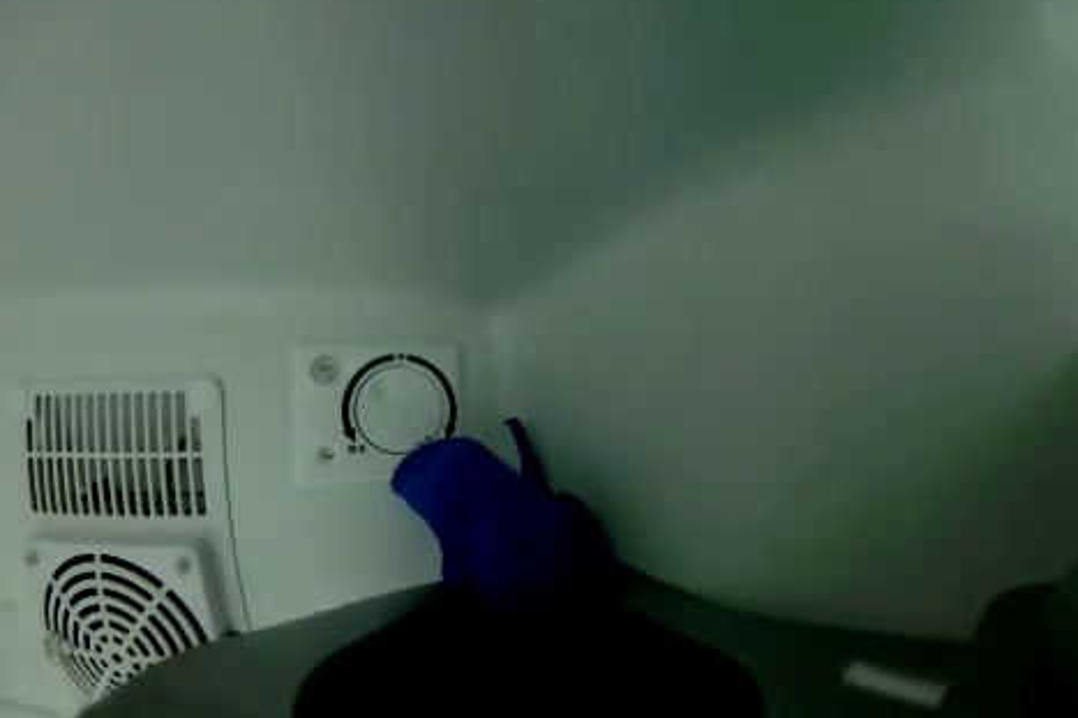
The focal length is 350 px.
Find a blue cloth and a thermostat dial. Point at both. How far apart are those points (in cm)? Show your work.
Blue cloth: at (472, 511), depth ~ 9.6 cm
Thermostat dial: at (398, 407), depth ~ 13.2 cm
Offset in the image plane ~ 4.3 cm
Depth offset = 13.2 - 9.6 = 3.6 cm
Distance = sqrt(offset in the image plane**2 + depth offset**2) = sqrt(4.3**2 + 3.6**2) = 5.6 cm
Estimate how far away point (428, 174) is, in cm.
7.1
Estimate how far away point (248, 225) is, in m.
0.080
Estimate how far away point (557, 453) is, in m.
0.126
